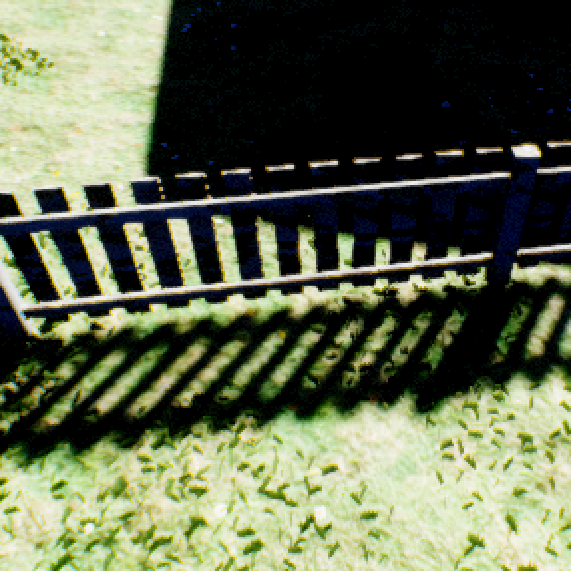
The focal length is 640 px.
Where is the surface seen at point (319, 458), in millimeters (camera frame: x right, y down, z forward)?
(249, 1046, 4187)

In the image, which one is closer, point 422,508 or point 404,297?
point 422,508

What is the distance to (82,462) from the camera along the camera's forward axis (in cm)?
433

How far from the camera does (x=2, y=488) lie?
430cm

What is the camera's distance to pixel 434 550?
3764mm

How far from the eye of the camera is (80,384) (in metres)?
4.71

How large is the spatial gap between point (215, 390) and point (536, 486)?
2.15 metres

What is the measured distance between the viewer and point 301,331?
15.8 feet

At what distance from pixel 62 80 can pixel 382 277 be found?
462 cm

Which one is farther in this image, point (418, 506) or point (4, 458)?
point (4, 458)

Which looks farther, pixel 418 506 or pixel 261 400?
pixel 261 400

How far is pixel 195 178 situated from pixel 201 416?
1.56 meters

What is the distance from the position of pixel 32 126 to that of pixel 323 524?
494 cm

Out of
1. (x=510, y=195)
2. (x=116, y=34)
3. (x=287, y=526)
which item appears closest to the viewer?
(x=287, y=526)

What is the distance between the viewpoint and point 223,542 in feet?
12.9

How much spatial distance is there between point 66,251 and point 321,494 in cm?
223

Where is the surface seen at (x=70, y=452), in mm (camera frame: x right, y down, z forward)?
(-1263, 979, 4398)

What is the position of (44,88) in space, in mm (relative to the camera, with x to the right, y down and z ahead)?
(-2560, -2190, 7220)

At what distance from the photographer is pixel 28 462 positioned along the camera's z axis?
4358mm

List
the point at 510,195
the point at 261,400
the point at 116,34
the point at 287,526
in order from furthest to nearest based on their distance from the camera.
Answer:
the point at 116,34
the point at 261,400
the point at 510,195
the point at 287,526

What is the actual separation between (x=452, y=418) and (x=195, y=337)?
1.91m

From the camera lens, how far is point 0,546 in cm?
408

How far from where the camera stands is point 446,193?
4.27 metres
